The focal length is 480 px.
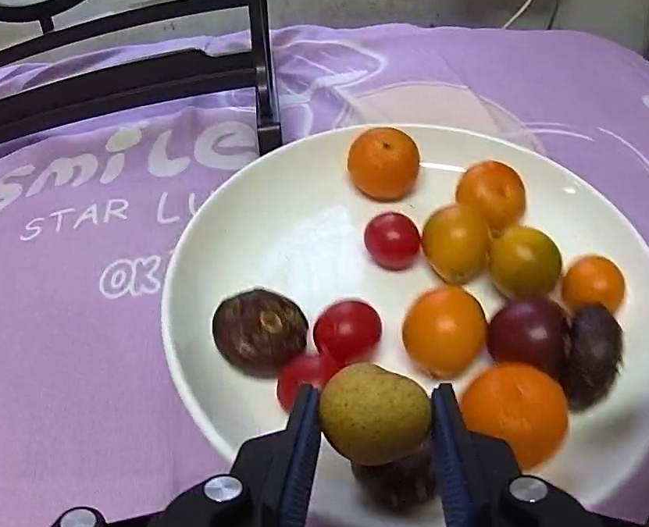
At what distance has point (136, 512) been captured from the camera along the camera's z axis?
0.578 feet

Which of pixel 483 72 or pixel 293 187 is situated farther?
pixel 483 72

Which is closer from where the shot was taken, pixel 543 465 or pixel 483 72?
pixel 543 465

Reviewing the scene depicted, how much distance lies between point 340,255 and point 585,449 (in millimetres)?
161

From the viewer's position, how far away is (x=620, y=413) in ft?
0.587

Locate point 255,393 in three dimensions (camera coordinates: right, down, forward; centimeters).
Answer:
(-3.1, 5.7, 20.6)

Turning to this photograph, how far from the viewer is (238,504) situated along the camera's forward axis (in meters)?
0.075

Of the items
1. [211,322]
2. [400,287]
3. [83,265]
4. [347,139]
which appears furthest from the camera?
[347,139]

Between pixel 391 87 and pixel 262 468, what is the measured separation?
35.6 cm

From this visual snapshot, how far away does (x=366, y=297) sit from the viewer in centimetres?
24.6

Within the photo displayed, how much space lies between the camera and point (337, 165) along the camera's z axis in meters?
0.298

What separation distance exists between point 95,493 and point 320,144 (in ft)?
0.771

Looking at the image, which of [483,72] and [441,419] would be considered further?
[483,72]

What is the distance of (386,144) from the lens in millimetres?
277

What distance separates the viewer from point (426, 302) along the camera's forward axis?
0.200 meters

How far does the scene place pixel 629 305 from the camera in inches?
8.59

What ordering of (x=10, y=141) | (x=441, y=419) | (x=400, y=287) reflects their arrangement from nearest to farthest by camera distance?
(x=441, y=419)
(x=400, y=287)
(x=10, y=141)

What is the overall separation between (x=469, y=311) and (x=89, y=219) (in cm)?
24.6

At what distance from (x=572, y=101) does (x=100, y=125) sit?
0.417 m

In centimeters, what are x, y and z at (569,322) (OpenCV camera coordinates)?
(10.9, 2.6, 19.4)

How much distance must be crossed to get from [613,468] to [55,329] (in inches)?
11.20

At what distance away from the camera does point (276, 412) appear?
200mm

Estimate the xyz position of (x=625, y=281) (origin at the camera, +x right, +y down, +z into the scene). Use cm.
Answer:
(16.5, 0.9, 22.7)
